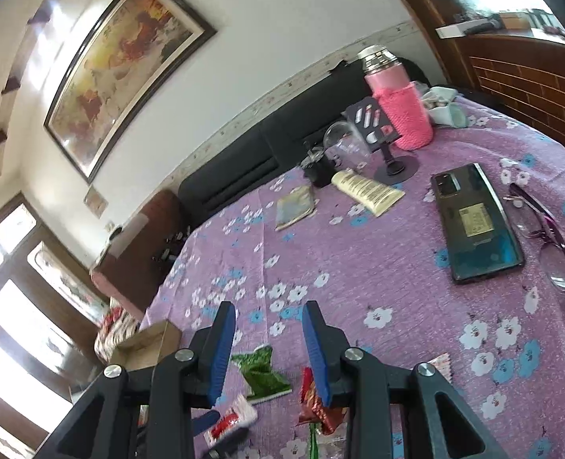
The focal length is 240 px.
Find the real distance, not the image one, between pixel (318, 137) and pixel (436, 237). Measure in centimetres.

123.0 cm

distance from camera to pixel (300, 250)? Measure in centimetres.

Maybe 35.8 cm.

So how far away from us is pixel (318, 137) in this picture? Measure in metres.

It's roughly 1.330 m from the lens.

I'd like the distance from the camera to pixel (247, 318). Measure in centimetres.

It's 31.6 cm away.

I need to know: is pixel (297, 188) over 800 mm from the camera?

No.

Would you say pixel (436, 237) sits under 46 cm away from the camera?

Yes.

